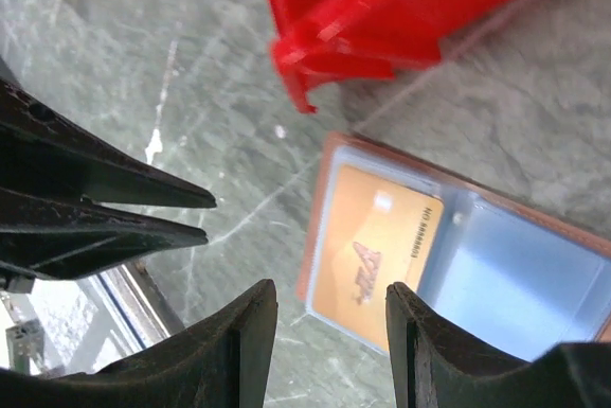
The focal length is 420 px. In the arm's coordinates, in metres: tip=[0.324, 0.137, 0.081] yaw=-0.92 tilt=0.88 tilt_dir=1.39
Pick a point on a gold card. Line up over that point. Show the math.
Gold card: pixel (382, 224)
Going straight down, the gripper lands at: (414, 249)
Gap right in the image ≈ -0.016 m
Gap up in the image ≈ 0.010 m
Image right, in the arm's axes = (cos(yaw), sin(yaw)) = (cos(-0.92), sin(-0.92)) = (0.606, -0.796)
Image up, in the arm's axes = (-sin(yaw), cos(yaw)) = (0.796, 0.606)
Move = gap right * image right + gap up * image up = -0.016 * (0.606, -0.796) + 0.010 * (0.796, 0.606) = (-0.002, 0.019) m
Target = tip + move = (0.324, 0.137) + (-0.002, 0.019) = (0.322, 0.156) m
Distance to move = sqrt((-0.002)^2 + 0.019^2) = 0.019 m
Lined up already (within 0.02 m)? 0.019 < 0.02, so yes
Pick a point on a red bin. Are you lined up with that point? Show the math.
Red bin: pixel (342, 33)
Going straight down, the gripper lands at: (414, 249)
Gap right in the image ≈ 0.010 m (measured parallel to the ground, though from here the point appears left of the landing spot)
Gap up in the image ≈ 0.081 m
Image right, in the arm's axes = (cos(yaw), sin(yaw)) = (cos(-0.92), sin(-0.92)) = (0.606, -0.796)
Image up, in the arm's axes = (-sin(yaw), cos(yaw)) = (0.796, 0.606)
Move = gap right * image right + gap up * image up = 0.010 * (0.606, -0.796) + 0.081 * (0.796, 0.606) = (0.071, 0.041) m
Target = tip + move = (0.324, 0.137) + (0.071, 0.041) = (0.395, 0.178) m
Distance to move = sqrt(0.071^2 + 0.041^2) = 0.082 m
Lined up (within 0.02 m)? 0.082 >= 0.02, so no
